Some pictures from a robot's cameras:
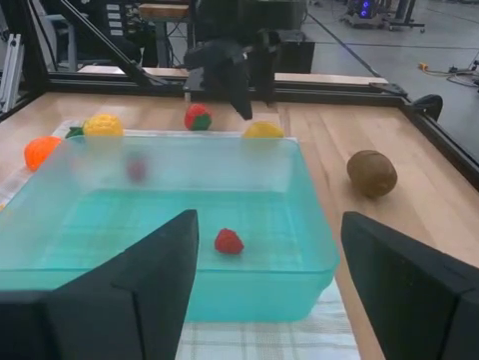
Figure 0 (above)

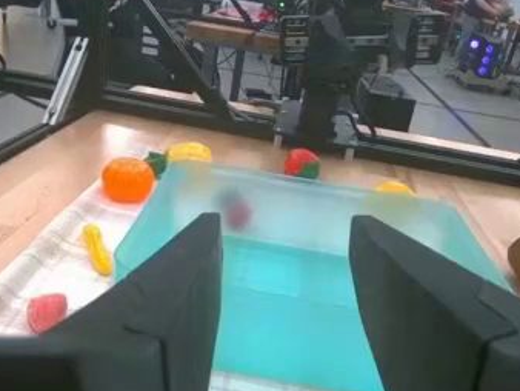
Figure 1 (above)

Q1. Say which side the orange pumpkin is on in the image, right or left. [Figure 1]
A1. Left.

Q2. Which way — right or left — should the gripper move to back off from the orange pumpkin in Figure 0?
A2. Right.

